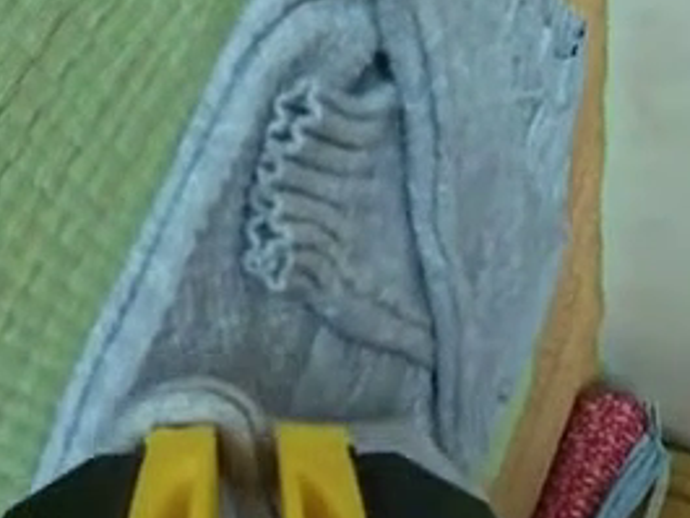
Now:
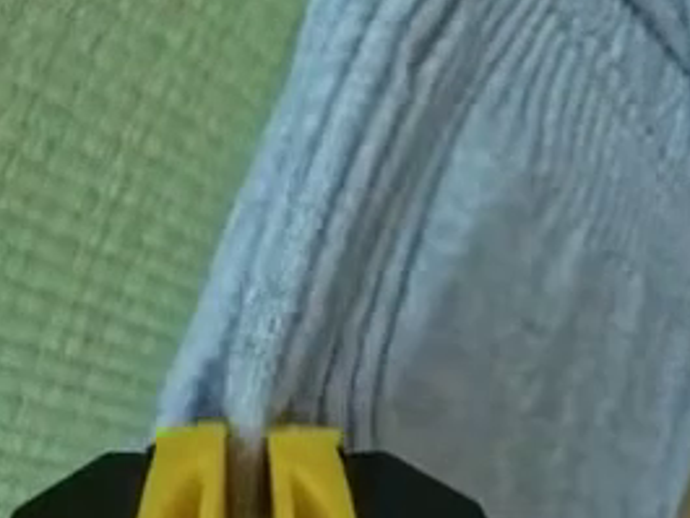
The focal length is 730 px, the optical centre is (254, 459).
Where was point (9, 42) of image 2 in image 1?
out of view
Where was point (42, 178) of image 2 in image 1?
out of view
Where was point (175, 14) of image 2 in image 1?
out of view
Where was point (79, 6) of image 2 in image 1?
out of view
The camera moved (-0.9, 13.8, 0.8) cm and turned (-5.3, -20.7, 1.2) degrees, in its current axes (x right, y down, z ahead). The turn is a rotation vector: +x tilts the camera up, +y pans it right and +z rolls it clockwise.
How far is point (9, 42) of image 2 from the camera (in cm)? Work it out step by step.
In image 1: out of view, so can't triangulate
Depth by eye ≈ 15.5 cm
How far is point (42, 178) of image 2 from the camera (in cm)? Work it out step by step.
In image 1: out of view, so can't triangulate
Depth by eye ≈ 17.6 cm
